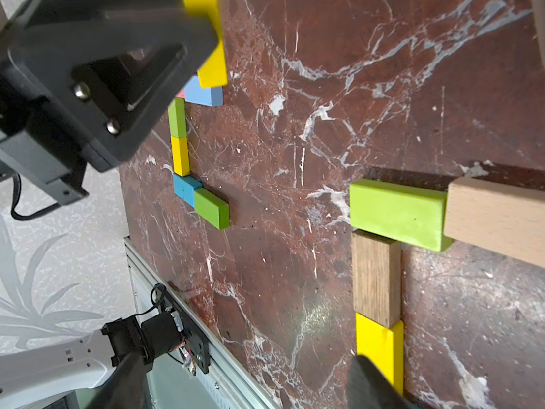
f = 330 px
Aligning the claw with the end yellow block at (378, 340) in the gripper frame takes 9.5 cm right and 11.5 cm down.
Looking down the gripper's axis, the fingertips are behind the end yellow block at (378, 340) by 10.3 cm.
